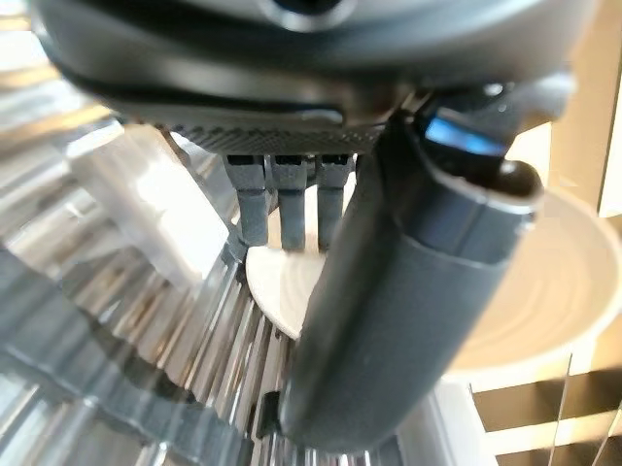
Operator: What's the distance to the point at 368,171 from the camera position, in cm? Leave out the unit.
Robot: 5.9
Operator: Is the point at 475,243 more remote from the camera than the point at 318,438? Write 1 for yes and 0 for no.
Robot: 0
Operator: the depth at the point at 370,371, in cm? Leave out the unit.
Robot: 6.3
